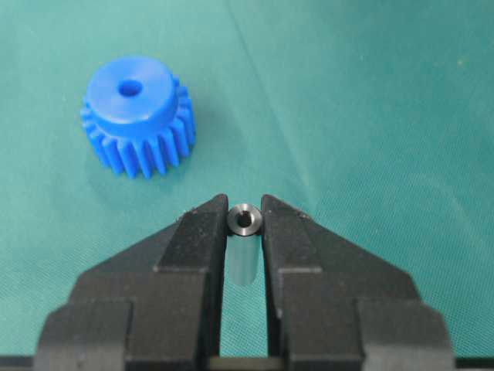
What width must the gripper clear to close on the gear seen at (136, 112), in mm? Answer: Probably around 63 millimetres.
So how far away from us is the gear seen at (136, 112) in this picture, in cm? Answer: Around 27.3 centimetres.
